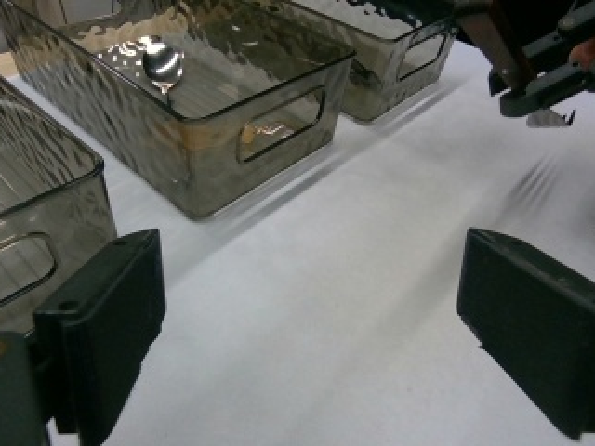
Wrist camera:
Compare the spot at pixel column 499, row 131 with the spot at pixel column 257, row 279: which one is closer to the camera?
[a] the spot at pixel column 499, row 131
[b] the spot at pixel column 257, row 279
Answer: b
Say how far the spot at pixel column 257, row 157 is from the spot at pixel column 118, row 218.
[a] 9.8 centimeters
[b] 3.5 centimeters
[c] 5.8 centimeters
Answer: a
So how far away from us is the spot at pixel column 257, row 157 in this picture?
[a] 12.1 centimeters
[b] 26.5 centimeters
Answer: b
